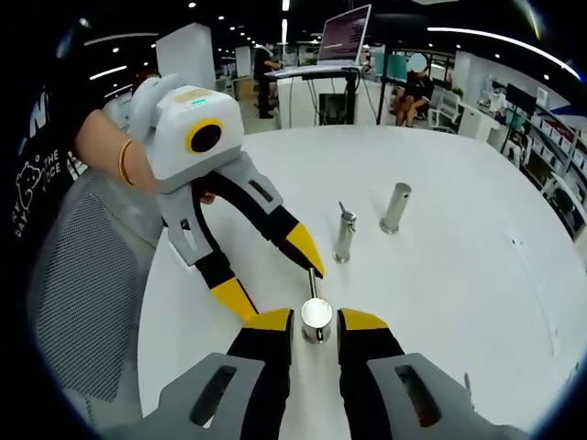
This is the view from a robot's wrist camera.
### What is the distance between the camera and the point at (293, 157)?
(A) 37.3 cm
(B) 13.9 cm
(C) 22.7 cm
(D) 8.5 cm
A

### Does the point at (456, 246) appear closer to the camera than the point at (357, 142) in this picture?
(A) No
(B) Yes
B

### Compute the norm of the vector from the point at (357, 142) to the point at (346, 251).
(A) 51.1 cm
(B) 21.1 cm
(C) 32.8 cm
C

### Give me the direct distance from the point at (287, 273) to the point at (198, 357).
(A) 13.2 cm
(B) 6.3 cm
A

